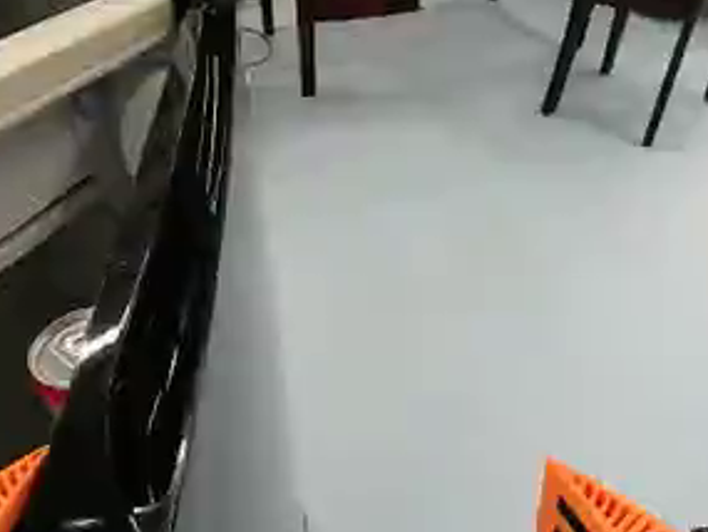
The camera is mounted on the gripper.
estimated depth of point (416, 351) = 123.8 cm.
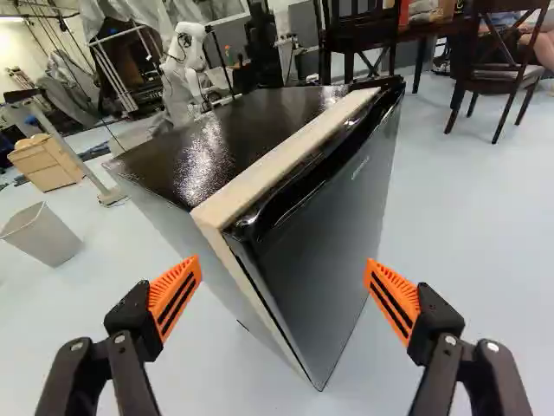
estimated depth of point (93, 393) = 9.7 cm.
